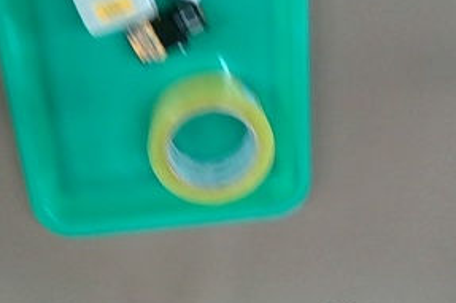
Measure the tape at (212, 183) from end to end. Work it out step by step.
Actual size ≈ 11.8 cm
Edges: (180, 83), (237, 198)
Size in the image = sqrt((237 - 180)^2 + (198 - 83)^2) = 128 px
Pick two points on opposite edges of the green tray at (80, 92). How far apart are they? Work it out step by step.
Actual size ≈ 26.5 cm
Edges: (1, 58), (307, 29)
Size in the image = sqrt((307 - 1)^2 + (58 - 29)^2) = 307 px
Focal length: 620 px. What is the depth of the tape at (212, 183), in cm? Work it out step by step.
Distance from the camera = focal length * actual size / size in the image = 620 * 11.8 / 128 = 57.2 cm
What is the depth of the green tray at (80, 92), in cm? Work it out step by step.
Distance from the camera = focal length * actual size / size in the image = 620 * 26.5 / 307 = 53.5 cm
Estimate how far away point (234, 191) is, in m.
0.560
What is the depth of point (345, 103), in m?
0.589
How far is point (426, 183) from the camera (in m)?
0.626
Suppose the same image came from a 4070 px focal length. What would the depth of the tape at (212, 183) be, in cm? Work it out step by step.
Distance from the camera = focal length * actual size / size in the image = 4070 * 11.8 / 128 = 375.2 cm
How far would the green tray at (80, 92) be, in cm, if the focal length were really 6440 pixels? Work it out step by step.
Distance from the camera = focal length * actual size / size in the image = 6440 * 26.5 / 307 = 555.9 cm
